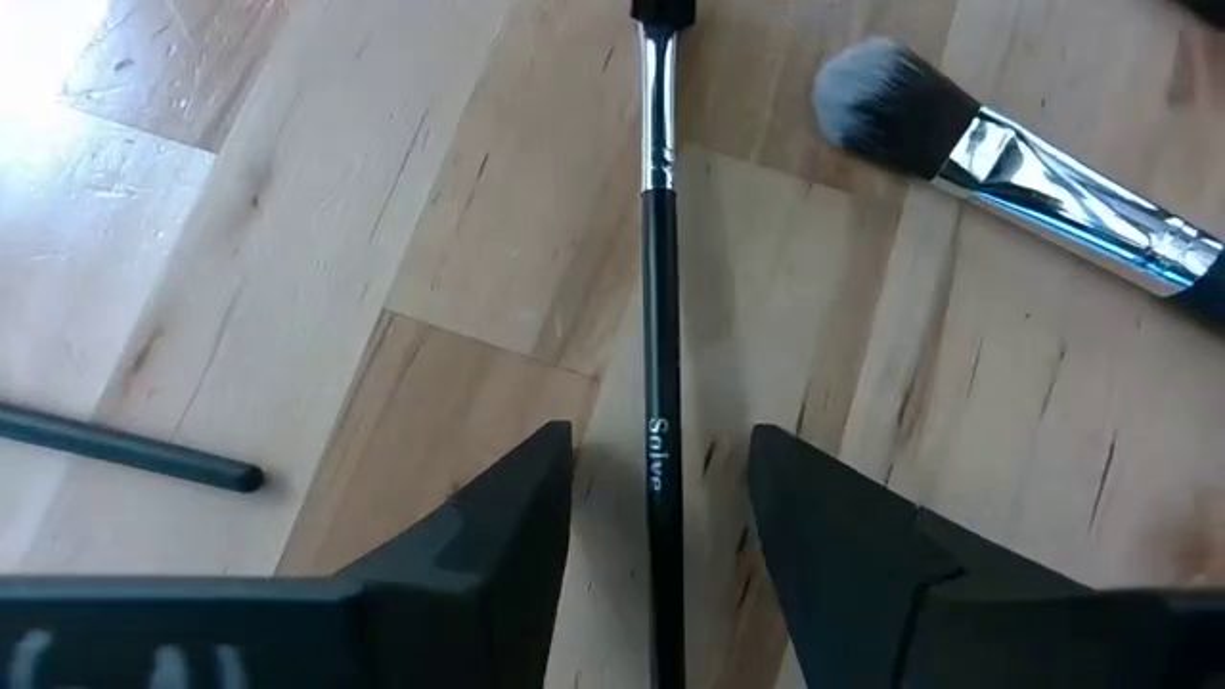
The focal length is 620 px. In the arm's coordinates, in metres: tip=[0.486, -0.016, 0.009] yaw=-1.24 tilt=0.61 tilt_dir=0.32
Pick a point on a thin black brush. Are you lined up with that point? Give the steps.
Thin black brush: at (661, 288)
Going straight down, the gripper lands at: (674, 458)
Error right in the image ≈ -0.002 m
Error up in the image ≈ 0.028 m
Image right, in the arm's axes = (cos(yaw), sin(yaw)) = (cos(-1.24), sin(-1.24)) = (0.325, -0.946)
Image up, in the arm's axes = (-sin(yaw), cos(yaw)) = (0.946, 0.325)
Move = error right × image right + error up × image up = -0.002 × (0.325, -0.946) + 0.028 × (0.946, 0.325) = (0.026, 0.011) m
New position = tip + move = (0.486, -0.016) + (0.026, 0.011) = (0.512, -0.005) m
Distance to move = √(0.026² + 0.011²) = 0.028 m
Lined up (within 0.02 m)? 0.028 ≥ 0.02, so no
